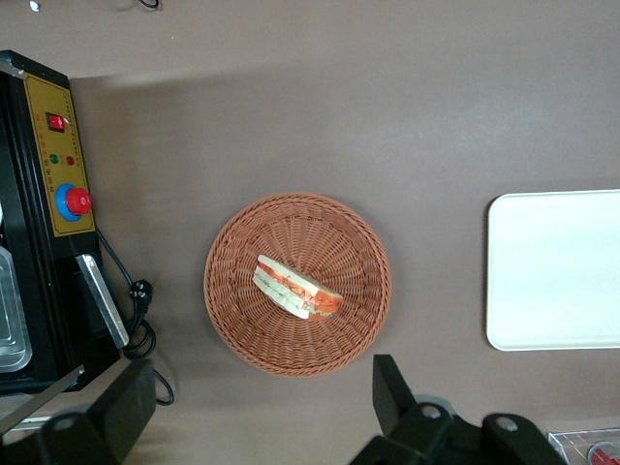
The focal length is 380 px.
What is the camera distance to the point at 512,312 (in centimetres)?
63.0

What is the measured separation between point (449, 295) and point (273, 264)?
0.30 metres

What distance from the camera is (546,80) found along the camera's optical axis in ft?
1.92

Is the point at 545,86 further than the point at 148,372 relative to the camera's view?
Yes

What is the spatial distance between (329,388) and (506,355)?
12.21 inches

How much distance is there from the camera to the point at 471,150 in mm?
604

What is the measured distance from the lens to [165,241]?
0.64 meters

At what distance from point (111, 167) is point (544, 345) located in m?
0.79

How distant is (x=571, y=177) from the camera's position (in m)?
0.60

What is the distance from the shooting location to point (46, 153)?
1.742 ft

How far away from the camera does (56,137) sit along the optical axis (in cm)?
55.8

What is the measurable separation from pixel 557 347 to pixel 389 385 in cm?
65.9

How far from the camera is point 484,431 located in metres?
0.10

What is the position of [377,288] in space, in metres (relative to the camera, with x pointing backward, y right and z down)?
(-0.596, 0.102, 0.080)

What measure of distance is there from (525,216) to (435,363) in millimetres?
290

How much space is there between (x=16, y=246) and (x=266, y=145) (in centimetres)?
38.0

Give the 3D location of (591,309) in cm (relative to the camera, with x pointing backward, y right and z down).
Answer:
(-62.6, 46.7, 12.1)

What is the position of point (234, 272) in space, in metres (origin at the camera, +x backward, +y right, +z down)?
(-0.624, -0.129, 0.059)

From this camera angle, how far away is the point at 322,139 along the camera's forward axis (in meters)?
0.61

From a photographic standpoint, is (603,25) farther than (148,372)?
Yes

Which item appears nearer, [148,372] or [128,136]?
[148,372]
